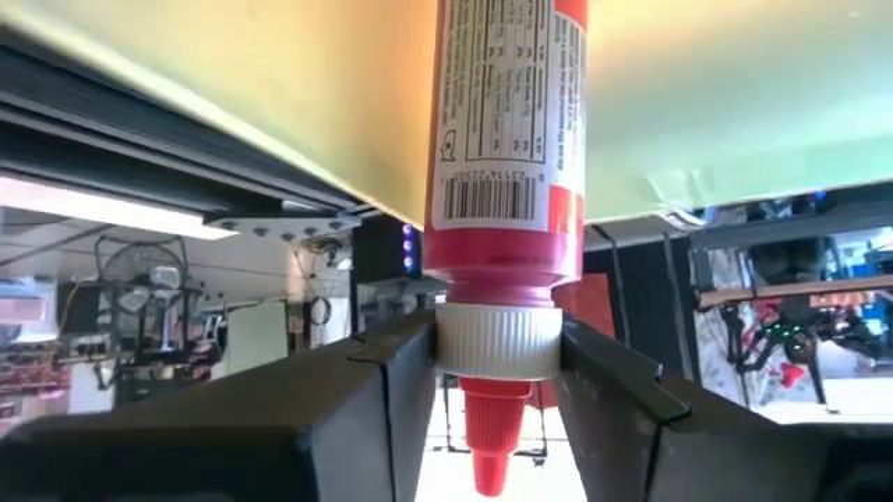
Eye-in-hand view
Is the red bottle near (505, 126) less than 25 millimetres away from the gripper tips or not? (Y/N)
N
